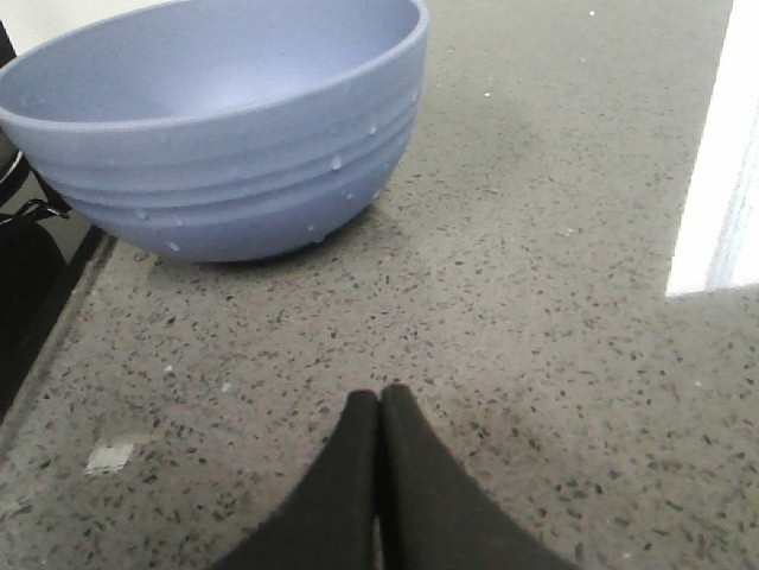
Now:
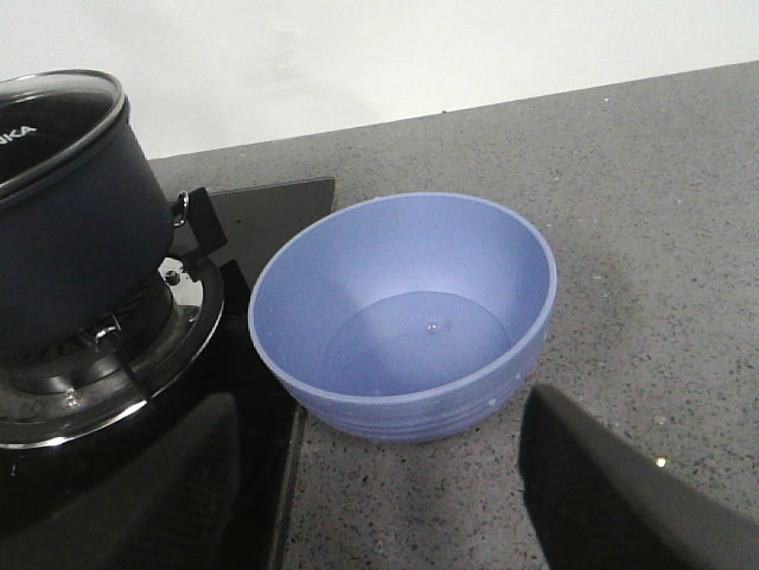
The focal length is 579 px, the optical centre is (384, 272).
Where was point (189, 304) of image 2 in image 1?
out of view
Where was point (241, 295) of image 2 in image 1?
hidden
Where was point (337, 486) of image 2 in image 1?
[129, 331]
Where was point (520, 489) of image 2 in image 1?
[383, 312]
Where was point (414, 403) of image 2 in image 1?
[207, 130]
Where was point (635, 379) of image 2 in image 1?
[534, 199]
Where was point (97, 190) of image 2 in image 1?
out of view
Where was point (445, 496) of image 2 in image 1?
[281, 328]
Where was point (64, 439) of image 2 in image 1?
out of view
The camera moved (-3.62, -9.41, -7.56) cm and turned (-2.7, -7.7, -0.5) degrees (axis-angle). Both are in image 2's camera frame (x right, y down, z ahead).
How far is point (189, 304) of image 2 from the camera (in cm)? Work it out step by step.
Match in image 1: out of view, so can't triangulate
Depth by eye ≈ 39.7 cm
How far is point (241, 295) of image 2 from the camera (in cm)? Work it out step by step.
Match in image 1: hidden, so can't triangulate
Depth by eye ≈ 40.6 cm
